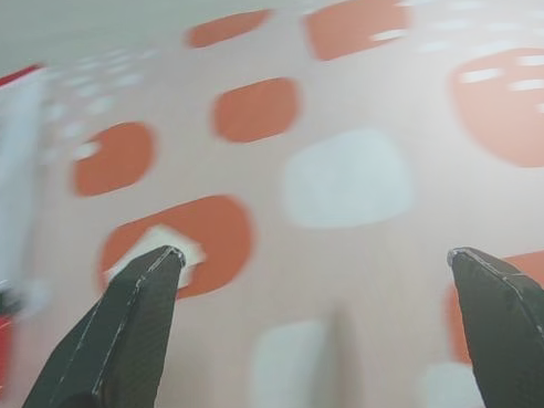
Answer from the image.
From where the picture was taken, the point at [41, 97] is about 250 millimeters away.
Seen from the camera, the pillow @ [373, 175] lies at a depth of 203 millimeters.
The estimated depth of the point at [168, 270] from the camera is 100 millimeters.
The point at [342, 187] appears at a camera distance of 204 millimeters.
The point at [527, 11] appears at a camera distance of 243 millimeters.
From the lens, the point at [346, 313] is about 184 millimeters away.
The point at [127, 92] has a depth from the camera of 264 millimeters.
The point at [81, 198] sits 231 millimeters from the camera.
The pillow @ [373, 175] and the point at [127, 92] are 153 millimeters apart.
